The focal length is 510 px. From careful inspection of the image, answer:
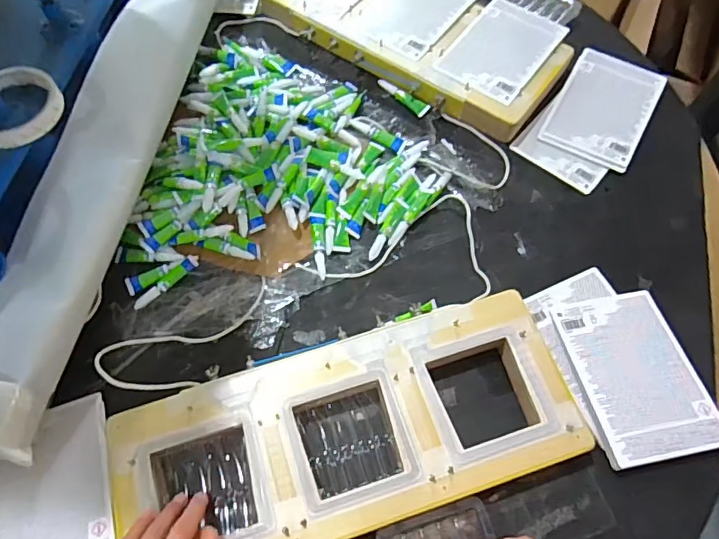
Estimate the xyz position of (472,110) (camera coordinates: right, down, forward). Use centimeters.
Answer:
(14.5, -20.4, 65.5)

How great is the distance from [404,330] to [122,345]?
29.9cm

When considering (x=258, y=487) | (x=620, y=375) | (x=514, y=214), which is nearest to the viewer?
(x=258, y=487)

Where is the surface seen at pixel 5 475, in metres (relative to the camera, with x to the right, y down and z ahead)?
(-0.327, 0.190, 0.459)

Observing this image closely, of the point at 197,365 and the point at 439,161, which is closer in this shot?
the point at 197,365

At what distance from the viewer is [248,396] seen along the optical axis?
478 mm

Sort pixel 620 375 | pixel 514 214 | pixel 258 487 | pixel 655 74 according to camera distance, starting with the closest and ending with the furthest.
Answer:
pixel 258 487, pixel 620 375, pixel 514 214, pixel 655 74

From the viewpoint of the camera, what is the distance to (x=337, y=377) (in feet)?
1.609

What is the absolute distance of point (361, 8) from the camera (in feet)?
2.351

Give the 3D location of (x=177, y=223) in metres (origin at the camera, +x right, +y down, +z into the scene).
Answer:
(-0.212, -0.054, 0.585)

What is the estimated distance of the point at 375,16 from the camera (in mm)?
712

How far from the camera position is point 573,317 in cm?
55.3

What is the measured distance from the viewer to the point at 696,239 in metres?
0.614

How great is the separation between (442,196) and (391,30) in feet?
0.866

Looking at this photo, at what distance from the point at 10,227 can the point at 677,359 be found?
0.686 meters

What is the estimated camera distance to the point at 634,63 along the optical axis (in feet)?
2.341

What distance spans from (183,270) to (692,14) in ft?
4.736

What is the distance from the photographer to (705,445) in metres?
0.488

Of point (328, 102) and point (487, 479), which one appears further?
point (328, 102)

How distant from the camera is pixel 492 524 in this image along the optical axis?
1.512 feet

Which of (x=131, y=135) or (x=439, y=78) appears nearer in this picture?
(x=131, y=135)

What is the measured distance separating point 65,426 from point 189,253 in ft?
0.710

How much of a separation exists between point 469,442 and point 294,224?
300mm
